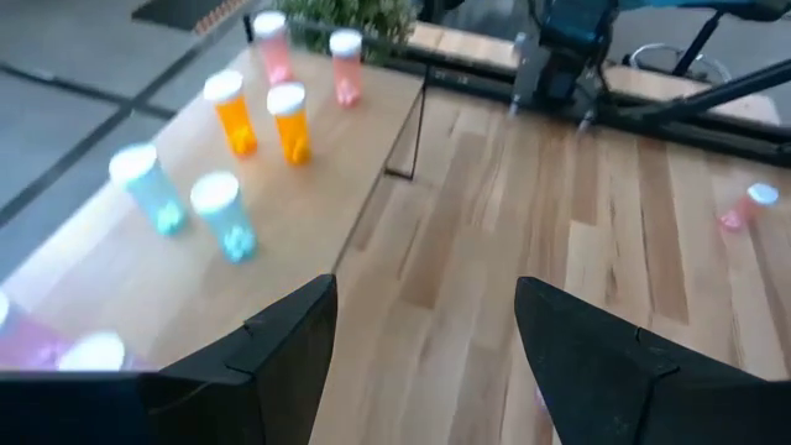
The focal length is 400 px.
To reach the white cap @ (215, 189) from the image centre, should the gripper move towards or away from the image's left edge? towards
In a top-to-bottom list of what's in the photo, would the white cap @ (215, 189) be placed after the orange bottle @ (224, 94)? yes
